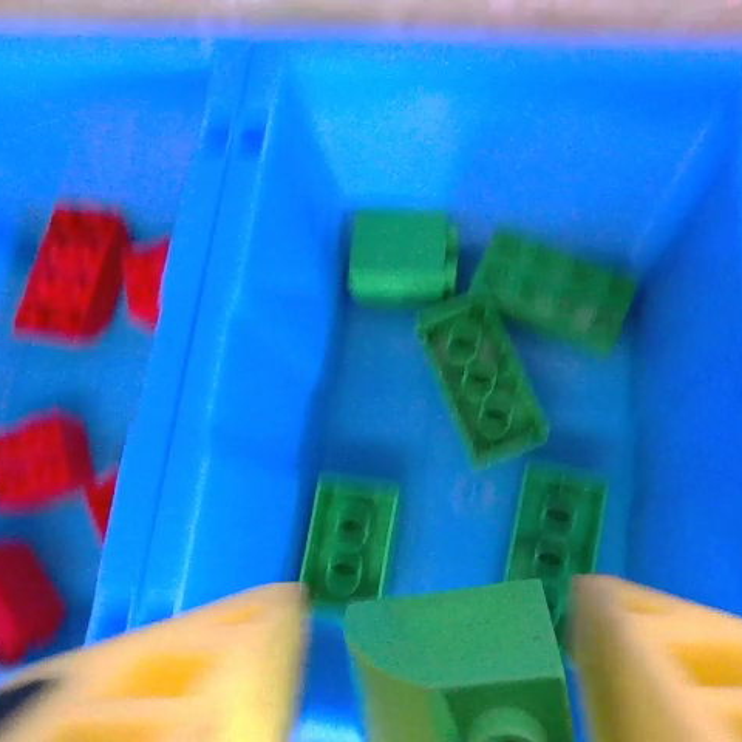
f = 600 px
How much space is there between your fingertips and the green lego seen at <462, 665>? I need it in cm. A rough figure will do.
Approximately 1 cm
